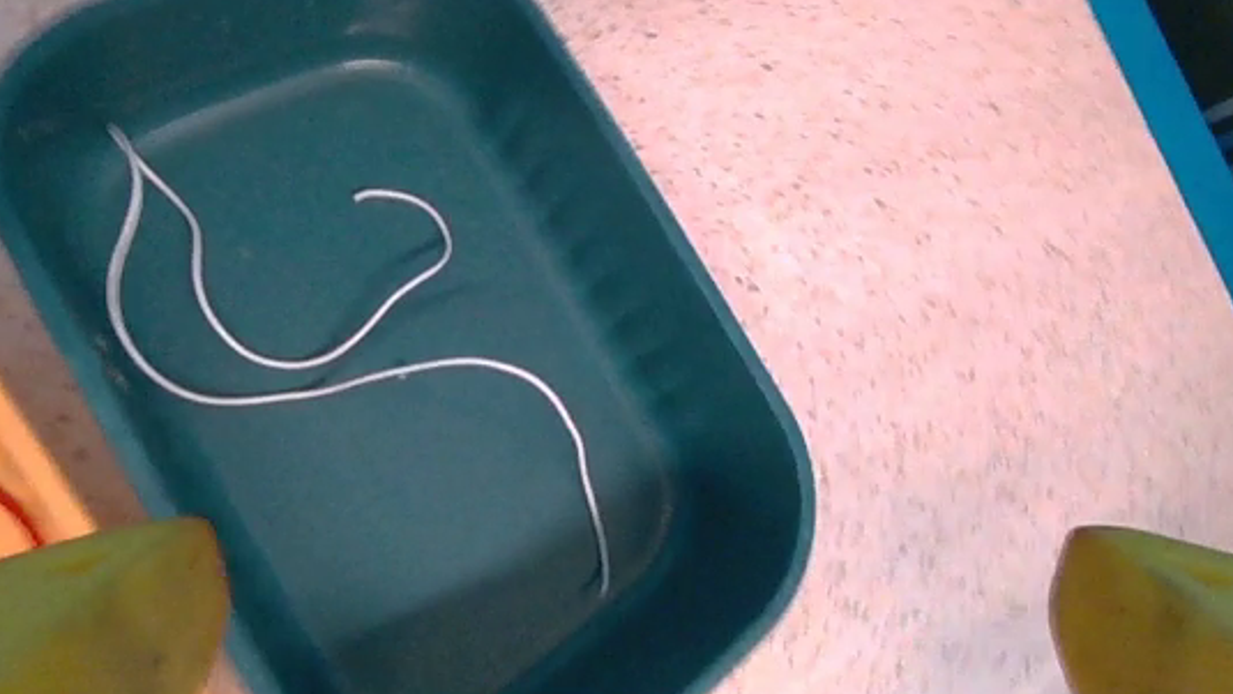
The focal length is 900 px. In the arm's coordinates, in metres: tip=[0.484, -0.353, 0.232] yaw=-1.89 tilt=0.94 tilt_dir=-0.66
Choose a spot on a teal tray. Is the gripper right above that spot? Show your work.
Teal tray: at (787, 453)
Spot straight below the gripper: (352, 595)
Offset right in the picture ≈ 0.116 m
Offset up in the picture ≈ 0.041 m
Picture right, in the arm's axes = (cos(yaw), sin(yaw)) = (cos(-1.89), sin(-1.89)) = (-0.314, -0.949)
Picture up, in the arm's axes = (-sin(yaw), cos(yaw)) = (0.949, -0.314)
Move = offset right × picture right + offset up × picture up = 0.116 × (-0.314, -0.949) + 0.041 × (0.949, -0.314) = (0.002, -0.123) m
New position = tip + move = (0.484, -0.353) + (0.002, -0.123) = (0.486, -0.476) m
Length of the move = √(0.002² + (-0.123)²) = 0.123 m
Lined up (within 0.02 m)? 0.123 ≥ 0.02, so no
